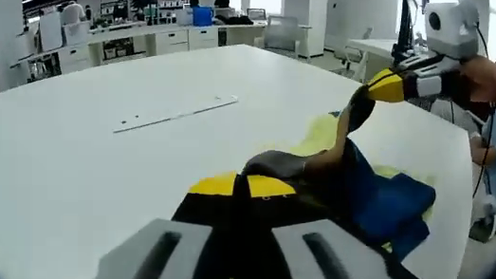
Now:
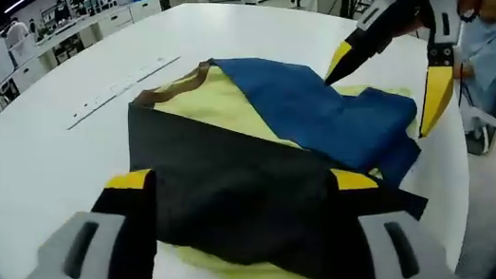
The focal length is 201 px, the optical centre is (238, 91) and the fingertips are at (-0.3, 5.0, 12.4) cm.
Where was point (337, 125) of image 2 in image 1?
[367, 201]
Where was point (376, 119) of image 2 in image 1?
[400, 201]
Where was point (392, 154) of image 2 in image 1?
[405, 233]
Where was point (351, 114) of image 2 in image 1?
[382, 193]
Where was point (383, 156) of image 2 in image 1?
[398, 233]
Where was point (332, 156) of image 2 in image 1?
[357, 225]
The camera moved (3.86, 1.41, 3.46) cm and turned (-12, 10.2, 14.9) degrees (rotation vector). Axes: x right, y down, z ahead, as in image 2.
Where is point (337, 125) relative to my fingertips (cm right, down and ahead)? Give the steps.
Match in image 1: (367, 201)
Lens distortion: too large to triangulate
Depth ≈ 19.1 cm
Right of the camera ≈ 10.3 cm
Down from the camera ≈ 3.6 cm
From the fingertips = (right, down, depth) − fingertips = (10.3, 3.6, 19.1) − (-0.3, 5.0, 12.4) = (10.6, -1.4, 6.7) cm
If I closed now, would that point be between the fingertips? no
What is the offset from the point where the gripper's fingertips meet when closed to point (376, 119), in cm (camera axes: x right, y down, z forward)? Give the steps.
Match in image 1: (400, 201)
Lens distortion: too large to triangulate
Depth ≈ 16.7 cm
Right of the camera ≈ 13.8 cm
Down from the camera ≈ 2.8 cm
From the fingertips = (right, down, depth) − fingertips = (13.8, 2.8, 16.7) − (-0.3, 5.0, 12.4) = (14.1, -2.2, 4.3) cm
If I closed now, would that point be between the fingertips? no
